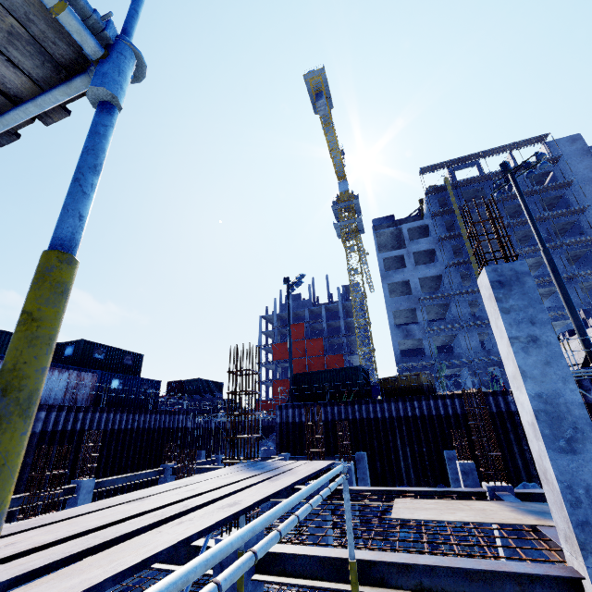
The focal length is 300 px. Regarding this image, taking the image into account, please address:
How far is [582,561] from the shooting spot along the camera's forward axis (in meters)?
3.52

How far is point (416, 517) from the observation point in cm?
583

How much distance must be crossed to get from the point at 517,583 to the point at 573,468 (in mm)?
1628

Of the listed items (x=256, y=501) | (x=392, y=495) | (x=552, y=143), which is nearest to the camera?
(x=256, y=501)

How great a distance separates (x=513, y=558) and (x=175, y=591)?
222 inches

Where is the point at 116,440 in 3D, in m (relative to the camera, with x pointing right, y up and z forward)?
(-11.34, -9.12, 18.66)

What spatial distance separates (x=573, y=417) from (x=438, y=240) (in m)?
39.8

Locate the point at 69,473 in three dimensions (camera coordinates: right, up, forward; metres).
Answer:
(-12.12, -9.49, 15.86)

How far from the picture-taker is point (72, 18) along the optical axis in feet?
3.45

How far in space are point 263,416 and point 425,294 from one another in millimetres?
24954

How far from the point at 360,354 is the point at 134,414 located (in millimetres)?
36018

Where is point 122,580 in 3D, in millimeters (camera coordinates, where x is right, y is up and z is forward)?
(-598, -981, 1021)

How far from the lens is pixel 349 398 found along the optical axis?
74.2ft

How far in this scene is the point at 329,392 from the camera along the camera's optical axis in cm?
2345

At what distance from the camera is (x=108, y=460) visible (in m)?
17.9

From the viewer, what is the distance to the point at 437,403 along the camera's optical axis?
19672mm

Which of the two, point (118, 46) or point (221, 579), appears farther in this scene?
point (221, 579)

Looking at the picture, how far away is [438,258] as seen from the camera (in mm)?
39250

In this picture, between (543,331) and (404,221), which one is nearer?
(543,331)

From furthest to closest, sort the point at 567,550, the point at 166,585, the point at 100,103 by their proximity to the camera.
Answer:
the point at 567,550, the point at 100,103, the point at 166,585

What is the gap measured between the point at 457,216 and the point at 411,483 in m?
32.3

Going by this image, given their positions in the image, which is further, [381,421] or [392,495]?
[381,421]

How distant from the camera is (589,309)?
15.4 m
